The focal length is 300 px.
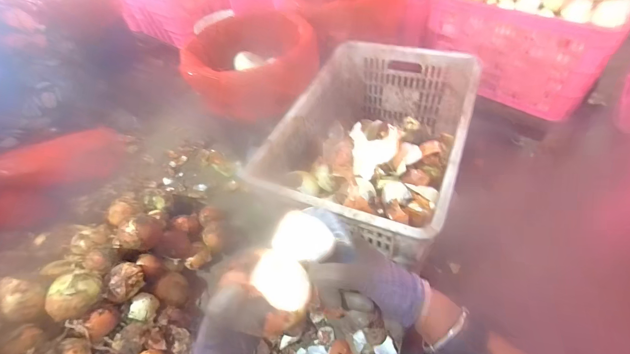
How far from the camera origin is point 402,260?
1.768ft

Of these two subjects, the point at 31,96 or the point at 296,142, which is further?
the point at 31,96

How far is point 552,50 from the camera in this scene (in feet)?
2.727

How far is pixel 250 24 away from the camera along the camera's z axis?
2.674 ft

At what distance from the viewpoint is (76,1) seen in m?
1.236

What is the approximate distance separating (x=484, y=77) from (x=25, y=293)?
4.437 ft

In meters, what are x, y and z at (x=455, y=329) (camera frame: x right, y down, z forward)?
(0.139, 0.151, 0.294)

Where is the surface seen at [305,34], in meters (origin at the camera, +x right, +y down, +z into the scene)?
(-0.023, -0.344, 0.718)

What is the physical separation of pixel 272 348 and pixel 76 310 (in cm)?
42.4

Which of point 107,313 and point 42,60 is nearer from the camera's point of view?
point 107,313

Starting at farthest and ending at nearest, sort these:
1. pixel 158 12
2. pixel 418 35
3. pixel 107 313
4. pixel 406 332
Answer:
pixel 158 12 → pixel 418 35 → pixel 107 313 → pixel 406 332

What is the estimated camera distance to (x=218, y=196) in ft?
3.533

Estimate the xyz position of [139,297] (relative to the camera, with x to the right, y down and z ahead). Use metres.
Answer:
(-0.425, 0.291, 0.724)

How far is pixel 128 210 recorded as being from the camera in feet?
2.736

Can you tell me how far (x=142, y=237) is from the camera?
2.439 ft

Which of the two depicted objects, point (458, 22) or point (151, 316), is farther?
point (458, 22)

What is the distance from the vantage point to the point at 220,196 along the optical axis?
1076 mm

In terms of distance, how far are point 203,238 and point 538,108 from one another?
1.114m

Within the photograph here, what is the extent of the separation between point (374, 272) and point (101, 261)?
69.9 cm

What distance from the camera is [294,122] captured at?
0.650 meters

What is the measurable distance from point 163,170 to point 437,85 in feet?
3.301

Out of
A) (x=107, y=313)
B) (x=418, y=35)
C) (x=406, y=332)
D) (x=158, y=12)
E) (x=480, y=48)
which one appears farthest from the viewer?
(x=158, y=12)

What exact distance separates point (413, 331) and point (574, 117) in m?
1.478
